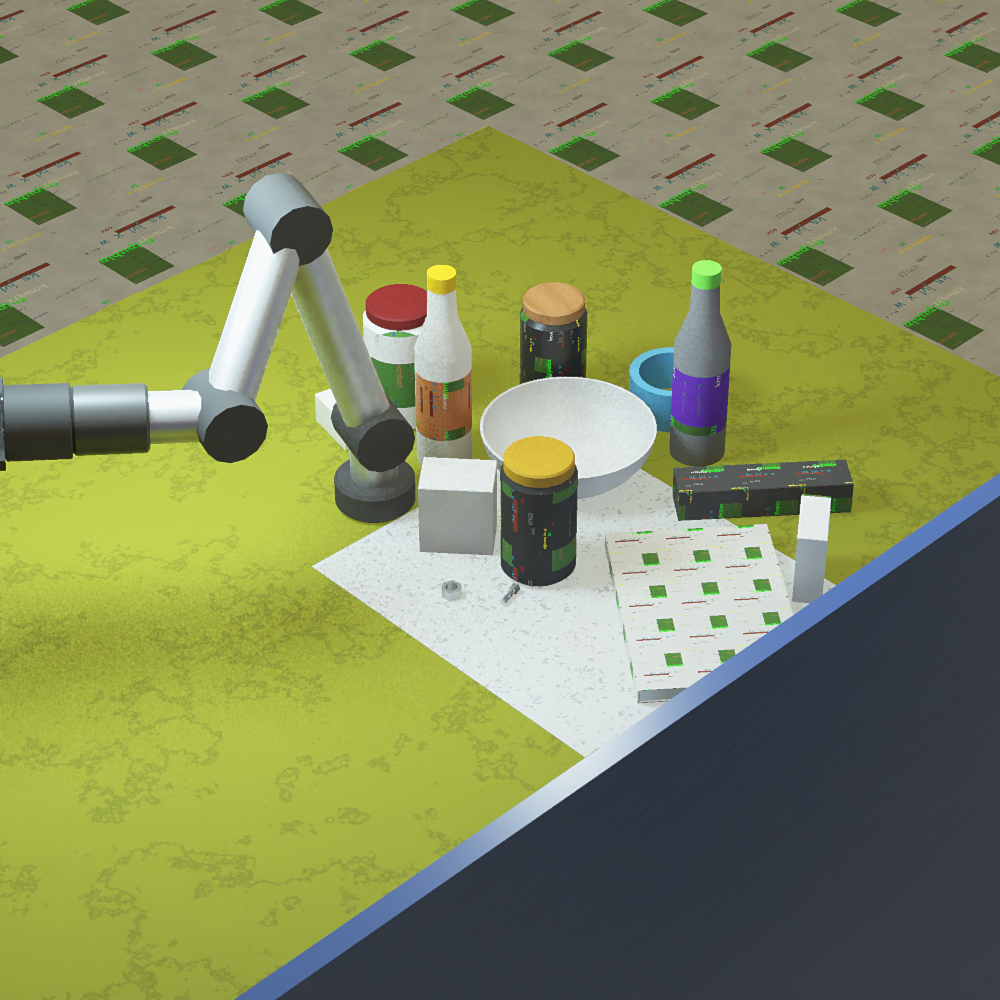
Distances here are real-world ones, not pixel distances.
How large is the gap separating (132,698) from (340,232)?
0.878 meters

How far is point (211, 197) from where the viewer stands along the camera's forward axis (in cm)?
510.3

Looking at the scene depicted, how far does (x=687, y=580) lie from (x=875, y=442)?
0.342 m

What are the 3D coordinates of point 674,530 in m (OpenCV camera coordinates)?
(0.179, 0.031, 2.658)

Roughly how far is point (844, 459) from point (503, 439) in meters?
0.363

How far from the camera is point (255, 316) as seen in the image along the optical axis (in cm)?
244.8

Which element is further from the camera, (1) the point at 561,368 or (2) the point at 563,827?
(1) the point at 561,368

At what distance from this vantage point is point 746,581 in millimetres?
2591

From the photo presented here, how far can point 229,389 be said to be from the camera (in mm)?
2440

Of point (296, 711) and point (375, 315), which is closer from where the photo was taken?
point (296, 711)

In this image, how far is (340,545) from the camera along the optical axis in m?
2.666

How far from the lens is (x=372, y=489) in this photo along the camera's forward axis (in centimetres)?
268.4

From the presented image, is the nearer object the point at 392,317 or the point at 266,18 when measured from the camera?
the point at 392,317

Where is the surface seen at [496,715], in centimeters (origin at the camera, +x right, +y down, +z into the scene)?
(-0.3, 20.4, 245.5)

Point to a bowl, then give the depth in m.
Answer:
(579, 420), 2.808 m

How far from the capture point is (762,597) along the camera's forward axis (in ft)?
8.434

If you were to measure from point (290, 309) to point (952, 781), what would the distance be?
3.345ft

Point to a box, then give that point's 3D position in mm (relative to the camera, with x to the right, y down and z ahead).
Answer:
[759, 489], at (269, -11, 2681)

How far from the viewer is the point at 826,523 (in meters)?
2.560
